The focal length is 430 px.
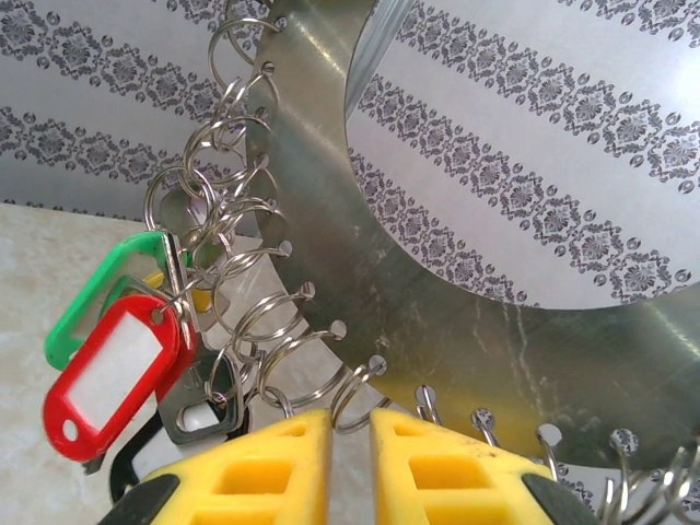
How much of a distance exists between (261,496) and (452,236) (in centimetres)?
63.6

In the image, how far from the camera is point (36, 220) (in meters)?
0.559

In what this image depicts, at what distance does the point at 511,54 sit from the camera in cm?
62.3

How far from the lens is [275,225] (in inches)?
4.42

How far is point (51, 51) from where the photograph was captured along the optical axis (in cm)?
53.7

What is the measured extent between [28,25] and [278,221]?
608 mm

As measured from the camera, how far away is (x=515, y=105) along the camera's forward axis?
615 millimetres

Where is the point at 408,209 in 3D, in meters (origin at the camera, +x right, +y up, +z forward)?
(0.098, 0.097, 0.726)

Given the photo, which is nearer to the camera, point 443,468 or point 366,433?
point 443,468

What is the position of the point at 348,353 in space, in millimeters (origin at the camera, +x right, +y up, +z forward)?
(0, -20, 102)

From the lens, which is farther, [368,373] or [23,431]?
[23,431]

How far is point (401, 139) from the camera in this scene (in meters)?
0.746

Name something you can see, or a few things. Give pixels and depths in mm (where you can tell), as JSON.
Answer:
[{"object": "keys", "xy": [208, 399]}, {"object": "red tag", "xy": [109, 377], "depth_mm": 106}, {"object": "keyring", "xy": [271, 313]}]

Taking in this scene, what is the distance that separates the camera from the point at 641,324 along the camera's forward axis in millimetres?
81

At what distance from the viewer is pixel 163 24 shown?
0.586 meters

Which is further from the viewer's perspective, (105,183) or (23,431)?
(105,183)

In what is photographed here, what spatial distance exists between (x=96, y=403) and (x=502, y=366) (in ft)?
0.317

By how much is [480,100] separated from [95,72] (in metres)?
0.549
